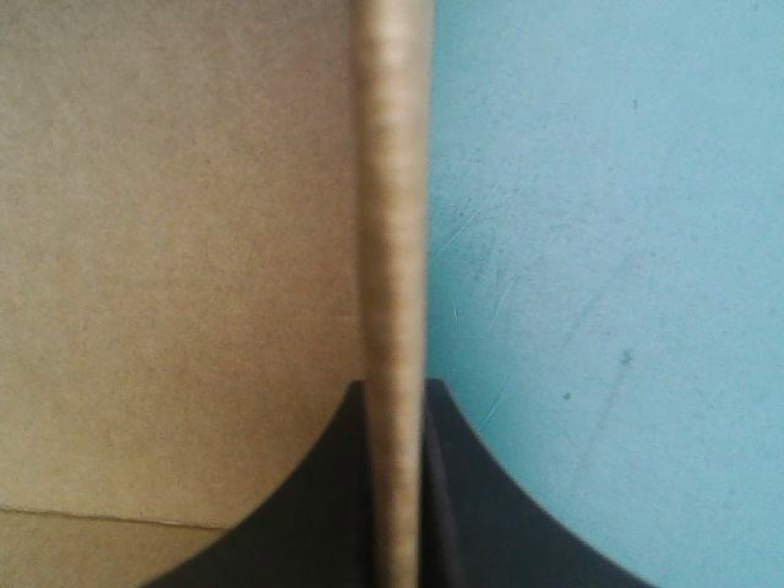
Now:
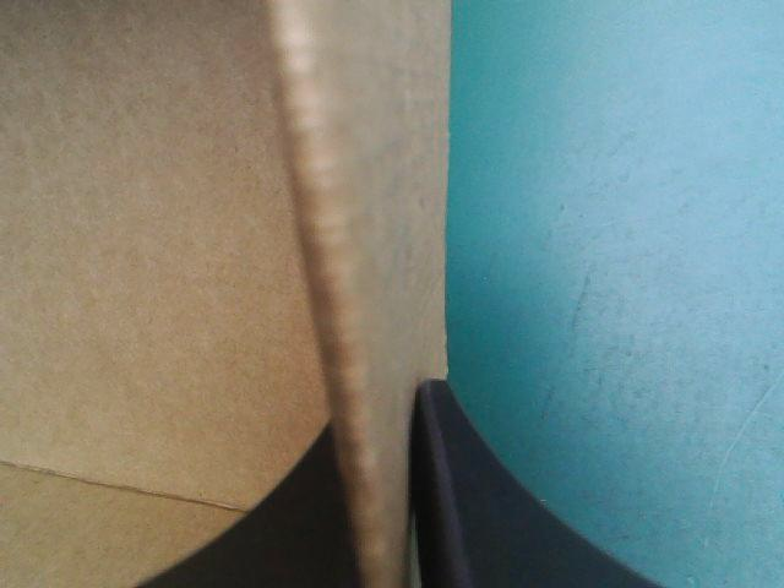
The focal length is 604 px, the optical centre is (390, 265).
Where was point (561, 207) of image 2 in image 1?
hidden
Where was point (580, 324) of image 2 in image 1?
hidden
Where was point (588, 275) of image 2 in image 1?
hidden
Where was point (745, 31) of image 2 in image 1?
out of view
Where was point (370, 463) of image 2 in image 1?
moved
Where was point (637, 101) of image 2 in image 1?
out of view
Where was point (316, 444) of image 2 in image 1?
on the gripper
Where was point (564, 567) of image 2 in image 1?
on the gripper
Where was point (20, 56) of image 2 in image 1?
out of view
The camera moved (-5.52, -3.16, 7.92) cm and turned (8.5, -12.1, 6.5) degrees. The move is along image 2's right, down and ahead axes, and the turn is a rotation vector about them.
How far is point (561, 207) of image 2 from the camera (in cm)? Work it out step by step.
In image 1: hidden, so can't triangulate
Depth ≈ 31.9 cm
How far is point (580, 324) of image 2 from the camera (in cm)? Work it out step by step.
In image 1: hidden, so can't triangulate
Depth ≈ 29.7 cm
